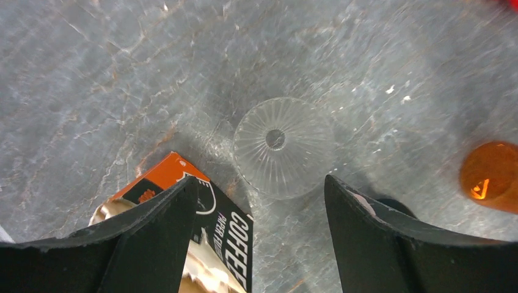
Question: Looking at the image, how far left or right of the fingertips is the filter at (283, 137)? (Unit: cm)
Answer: About 2.7 cm to the right, I think.

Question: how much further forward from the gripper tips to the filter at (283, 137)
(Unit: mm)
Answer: Around 135 mm to go.

